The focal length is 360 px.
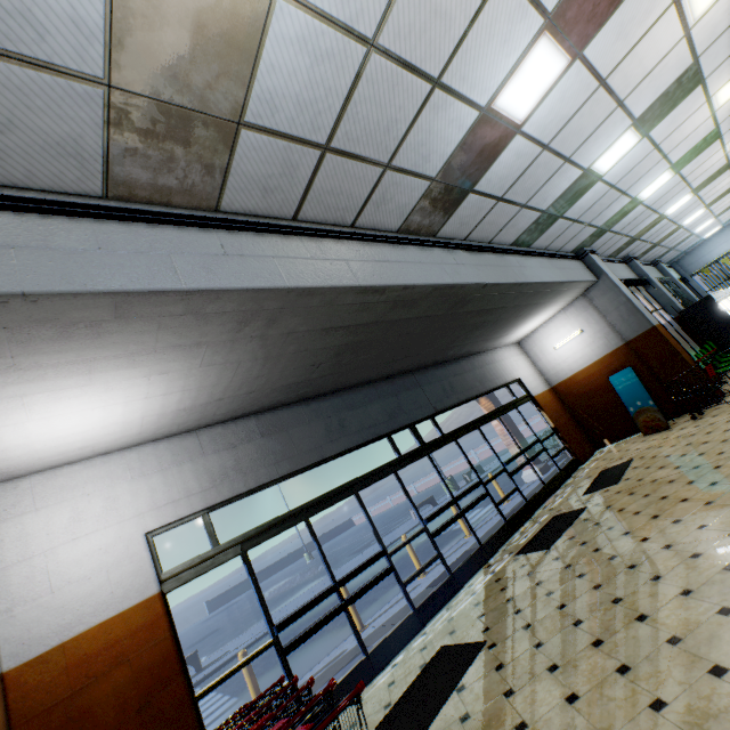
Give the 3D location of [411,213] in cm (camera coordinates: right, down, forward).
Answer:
(65, -213, 513)

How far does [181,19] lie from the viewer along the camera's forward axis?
2.30m

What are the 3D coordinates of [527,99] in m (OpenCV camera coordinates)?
(1.94, -3.16, 4.35)

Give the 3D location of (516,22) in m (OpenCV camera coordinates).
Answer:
(1.42, -3.22, 3.43)

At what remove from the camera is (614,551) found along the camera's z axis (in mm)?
4551

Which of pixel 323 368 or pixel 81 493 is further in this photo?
pixel 323 368

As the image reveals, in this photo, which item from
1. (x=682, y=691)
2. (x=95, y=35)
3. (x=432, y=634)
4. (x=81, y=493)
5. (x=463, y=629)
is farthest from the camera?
(x=432, y=634)

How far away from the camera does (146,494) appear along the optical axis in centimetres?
457

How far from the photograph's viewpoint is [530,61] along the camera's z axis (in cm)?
389

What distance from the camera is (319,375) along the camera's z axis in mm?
5898

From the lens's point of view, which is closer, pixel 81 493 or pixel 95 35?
pixel 95 35

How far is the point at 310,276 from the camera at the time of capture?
12.4 feet

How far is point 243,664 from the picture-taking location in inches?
166

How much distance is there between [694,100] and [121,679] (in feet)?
37.6

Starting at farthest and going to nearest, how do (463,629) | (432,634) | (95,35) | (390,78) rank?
(432,634) → (463,629) → (390,78) → (95,35)

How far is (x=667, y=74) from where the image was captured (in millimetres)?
5289

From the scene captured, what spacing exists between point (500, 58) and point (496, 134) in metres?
0.98

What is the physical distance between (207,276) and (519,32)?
149 inches

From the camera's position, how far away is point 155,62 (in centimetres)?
241

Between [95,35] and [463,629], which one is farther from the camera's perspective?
[463,629]

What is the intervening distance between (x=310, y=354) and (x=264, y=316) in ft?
4.55

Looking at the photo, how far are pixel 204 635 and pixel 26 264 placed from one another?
1140 inches

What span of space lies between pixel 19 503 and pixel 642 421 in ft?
39.8
